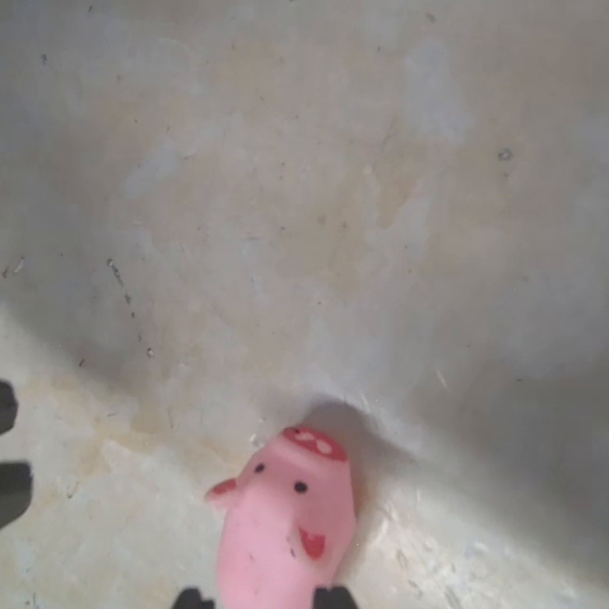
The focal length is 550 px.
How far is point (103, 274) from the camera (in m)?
0.19
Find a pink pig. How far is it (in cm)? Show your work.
Location: (289, 495)
Opposite edges: (220, 545), (354, 528)
Apparent size = sqrt((354 - 220)^2 + (545 - 528)^2) = 135 px
Actual size ≈ 3.1 cm
Distance = focal length * actual size / apparent size = 550 * 3.1 / 135 = 12.6 cm
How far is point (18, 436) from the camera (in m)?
0.21
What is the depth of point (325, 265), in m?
0.14
